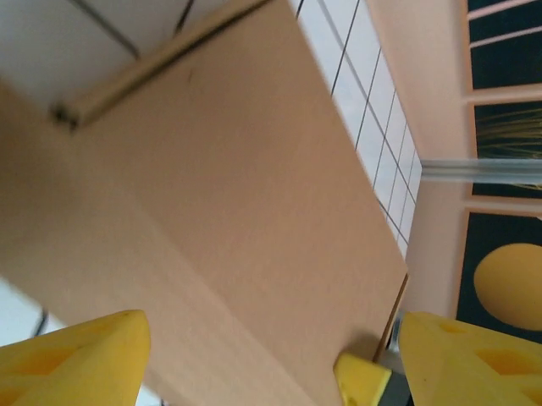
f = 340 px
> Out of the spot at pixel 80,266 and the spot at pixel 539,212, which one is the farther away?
The spot at pixel 539,212
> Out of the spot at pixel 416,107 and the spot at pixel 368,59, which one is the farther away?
The spot at pixel 416,107
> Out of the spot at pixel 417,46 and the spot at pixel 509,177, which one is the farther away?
The spot at pixel 509,177
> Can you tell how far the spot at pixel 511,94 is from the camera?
578 mm
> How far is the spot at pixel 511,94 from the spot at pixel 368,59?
300 mm
